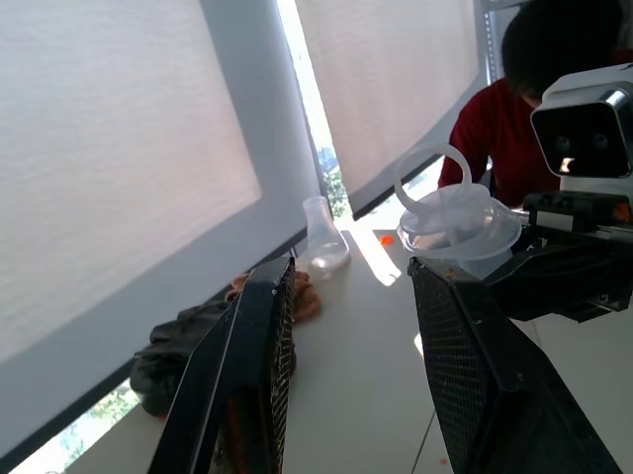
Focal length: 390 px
Give the depth of point x=574, y=219 relative to the camera. Measure in cm. No need to be exact.
19
Could you check which is nearer to the camera, point x=497, y=146 or point x=330, y=225?
point x=330, y=225
What's the straight distance from point x=42, y=328 over to point x=497, y=146 in cm? No need to be exact.
103
How far is point x=586, y=276 from where the picture was taken in cm? No need to be exact.
16
How far is it from point x=574, y=219 over to point x=586, y=276 in cm? No need to be exact.
4
